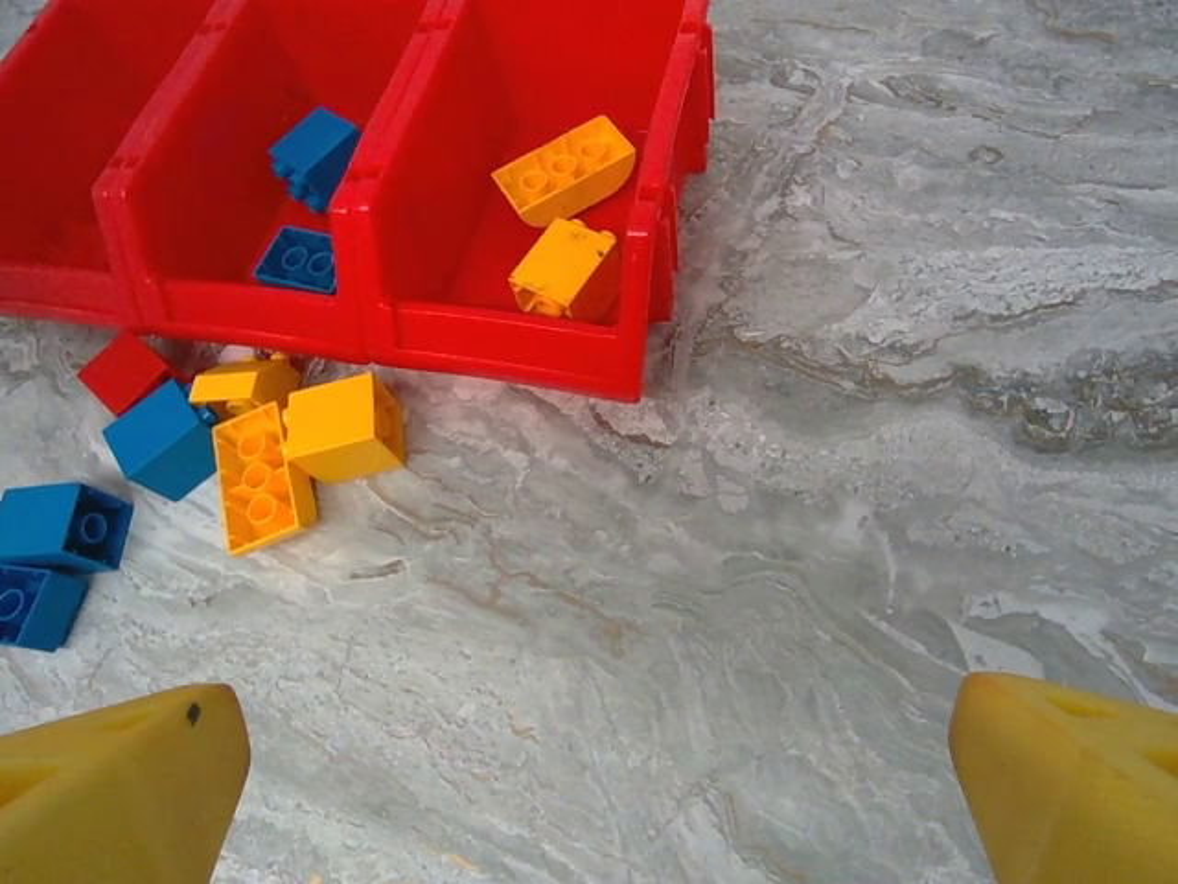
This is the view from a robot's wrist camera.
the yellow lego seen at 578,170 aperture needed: 1.4 inches.
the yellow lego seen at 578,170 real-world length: 2.5 inches.
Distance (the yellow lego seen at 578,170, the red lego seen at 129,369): 9.0 inches.
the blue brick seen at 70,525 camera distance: 12.0 inches.
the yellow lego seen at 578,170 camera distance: 13.4 inches.
